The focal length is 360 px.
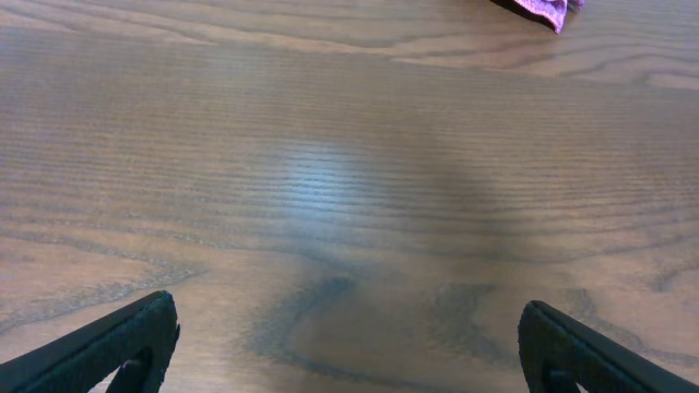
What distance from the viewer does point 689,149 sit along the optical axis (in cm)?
26.7

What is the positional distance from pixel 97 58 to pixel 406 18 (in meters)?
0.251

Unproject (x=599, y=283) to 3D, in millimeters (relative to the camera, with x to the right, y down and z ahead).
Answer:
(148, 52, 206)

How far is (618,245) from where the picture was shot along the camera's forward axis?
8.68 inches

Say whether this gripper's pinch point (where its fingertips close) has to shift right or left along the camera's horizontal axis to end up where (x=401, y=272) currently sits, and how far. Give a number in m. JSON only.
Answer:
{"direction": "right", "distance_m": 0.031}

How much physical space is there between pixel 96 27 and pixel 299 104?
0.176 meters

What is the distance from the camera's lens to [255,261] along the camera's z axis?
0.194 metres

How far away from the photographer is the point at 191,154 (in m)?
0.225

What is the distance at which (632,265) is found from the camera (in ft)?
0.701

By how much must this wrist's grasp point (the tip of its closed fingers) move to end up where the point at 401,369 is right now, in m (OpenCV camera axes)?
(0.027, 0.051, 0.079)

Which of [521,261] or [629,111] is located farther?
[629,111]

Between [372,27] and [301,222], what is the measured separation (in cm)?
19.3

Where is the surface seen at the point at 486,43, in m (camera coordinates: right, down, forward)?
(0.123, -0.133, 0.308)

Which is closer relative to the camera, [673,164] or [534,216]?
[534,216]

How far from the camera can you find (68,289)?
0.178 m

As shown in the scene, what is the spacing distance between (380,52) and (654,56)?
10.10 inches

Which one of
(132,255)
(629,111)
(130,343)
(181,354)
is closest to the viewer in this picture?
(130,343)

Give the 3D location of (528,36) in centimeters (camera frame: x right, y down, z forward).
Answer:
(16.5, -14.4, 31.9)

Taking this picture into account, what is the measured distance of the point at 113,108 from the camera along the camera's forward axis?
237 millimetres

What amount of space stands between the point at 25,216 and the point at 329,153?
0.176 m

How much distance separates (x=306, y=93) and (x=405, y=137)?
0.079 metres

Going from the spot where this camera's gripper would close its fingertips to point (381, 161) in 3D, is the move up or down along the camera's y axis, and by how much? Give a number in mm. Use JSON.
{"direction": "up", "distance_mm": 57}

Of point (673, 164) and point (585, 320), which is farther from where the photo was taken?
point (673, 164)

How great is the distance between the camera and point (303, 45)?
28.5 cm

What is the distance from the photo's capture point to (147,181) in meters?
0.212

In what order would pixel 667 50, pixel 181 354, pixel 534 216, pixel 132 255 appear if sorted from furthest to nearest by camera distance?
pixel 667 50 > pixel 534 216 > pixel 132 255 > pixel 181 354

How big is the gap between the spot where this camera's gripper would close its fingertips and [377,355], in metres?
0.094
